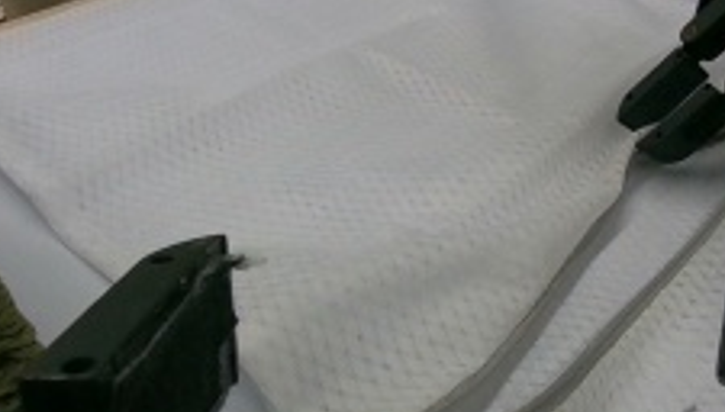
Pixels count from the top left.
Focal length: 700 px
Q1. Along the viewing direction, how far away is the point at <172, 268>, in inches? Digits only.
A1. 4

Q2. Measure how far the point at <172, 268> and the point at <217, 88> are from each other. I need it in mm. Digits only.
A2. 313

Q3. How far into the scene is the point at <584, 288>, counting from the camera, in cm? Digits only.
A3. 26

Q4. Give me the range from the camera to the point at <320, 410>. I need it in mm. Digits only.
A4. 221

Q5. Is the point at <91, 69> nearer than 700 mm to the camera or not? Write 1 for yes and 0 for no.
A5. 1

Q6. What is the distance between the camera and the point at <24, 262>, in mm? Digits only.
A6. 292

